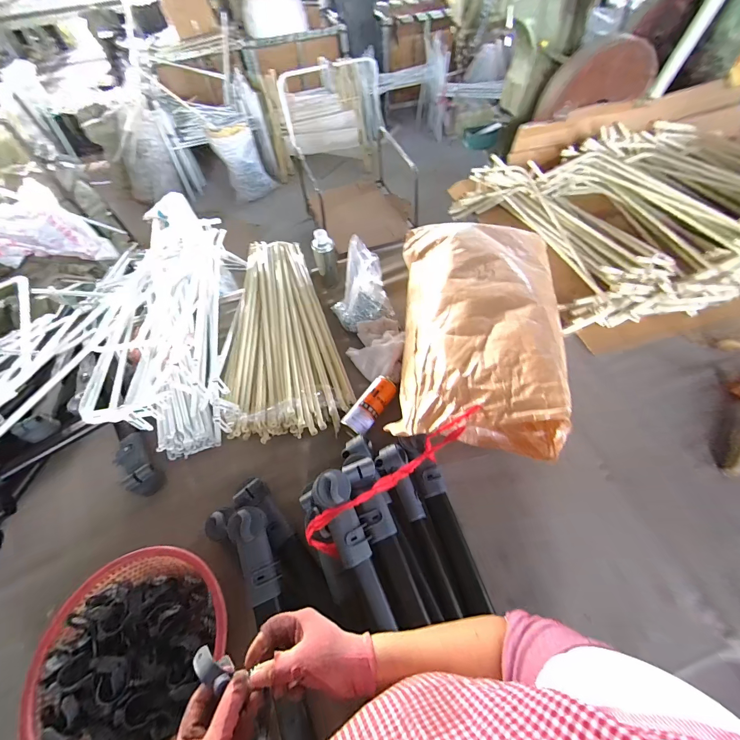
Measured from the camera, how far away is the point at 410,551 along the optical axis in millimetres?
628

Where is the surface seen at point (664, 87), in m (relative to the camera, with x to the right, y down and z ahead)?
(1.104, -1.060, 1.225)

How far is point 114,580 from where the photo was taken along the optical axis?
60.7 cm

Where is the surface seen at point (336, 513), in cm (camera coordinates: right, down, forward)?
(-6.2, 26.3, 59.7)

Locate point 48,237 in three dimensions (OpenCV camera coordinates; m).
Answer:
(-1.591, -0.657, 1.618)

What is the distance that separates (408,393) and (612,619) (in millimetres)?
561

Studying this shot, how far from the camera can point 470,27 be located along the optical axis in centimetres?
110.8

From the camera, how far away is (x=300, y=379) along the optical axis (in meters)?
0.85

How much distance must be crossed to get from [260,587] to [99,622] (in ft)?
0.89

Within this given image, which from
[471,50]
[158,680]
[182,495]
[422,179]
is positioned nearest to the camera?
[158,680]

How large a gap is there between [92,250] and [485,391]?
82.33 inches

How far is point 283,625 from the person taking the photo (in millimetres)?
403

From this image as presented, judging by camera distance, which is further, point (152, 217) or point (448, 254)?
point (152, 217)

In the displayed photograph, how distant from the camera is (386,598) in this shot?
1.819ft

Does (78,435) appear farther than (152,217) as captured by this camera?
No

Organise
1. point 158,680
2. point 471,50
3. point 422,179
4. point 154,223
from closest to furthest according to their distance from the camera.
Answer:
1. point 158,680
2. point 471,50
3. point 154,223
4. point 422,179

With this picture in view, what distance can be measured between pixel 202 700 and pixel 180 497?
0.49 meters

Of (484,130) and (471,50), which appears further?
(484,130)

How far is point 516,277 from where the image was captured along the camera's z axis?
799 millimetres

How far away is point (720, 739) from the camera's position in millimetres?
161

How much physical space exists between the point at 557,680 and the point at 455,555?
374 millimetres

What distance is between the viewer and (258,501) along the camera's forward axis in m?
0.69

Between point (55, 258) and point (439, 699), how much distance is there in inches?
90.14
